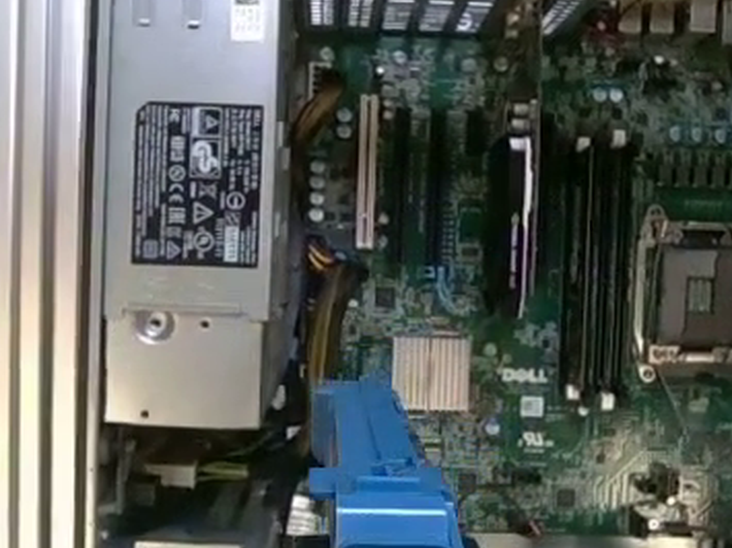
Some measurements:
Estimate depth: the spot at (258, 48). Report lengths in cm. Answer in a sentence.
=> The spot at (258, 48) sits about 32.3 cm away.
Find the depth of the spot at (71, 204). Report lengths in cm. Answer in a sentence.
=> It's about 48.7 cm away.
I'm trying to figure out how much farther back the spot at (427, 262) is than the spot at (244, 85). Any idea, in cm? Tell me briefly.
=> About 14.2 cm further away.
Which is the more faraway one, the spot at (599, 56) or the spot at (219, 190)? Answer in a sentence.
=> It's the spot at (599, 56).
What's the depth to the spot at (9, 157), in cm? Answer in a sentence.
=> I'd estimate 48.5 cm.
